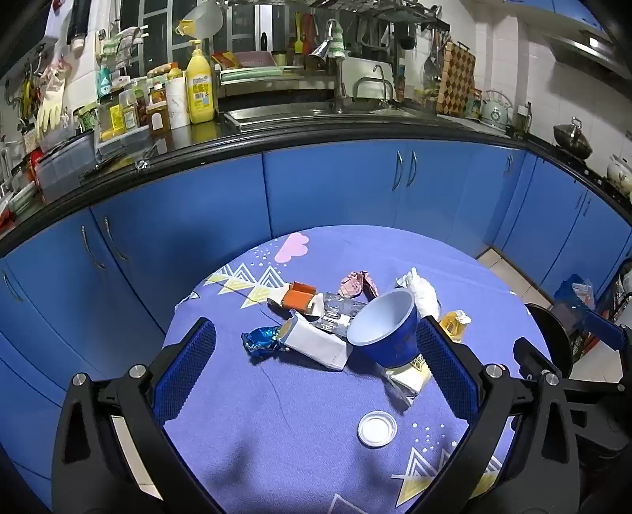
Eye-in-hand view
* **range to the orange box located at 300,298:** 30.3 cm
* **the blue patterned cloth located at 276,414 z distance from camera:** 21.5 cm
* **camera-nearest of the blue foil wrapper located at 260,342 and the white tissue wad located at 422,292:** the blue foil wrapper
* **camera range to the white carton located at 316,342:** 24.4 cm
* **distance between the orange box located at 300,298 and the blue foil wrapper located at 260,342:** 7.8 cm
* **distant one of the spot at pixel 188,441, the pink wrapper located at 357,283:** the pink wrapper located at 357,283
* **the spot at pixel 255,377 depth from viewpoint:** 24.8 cm
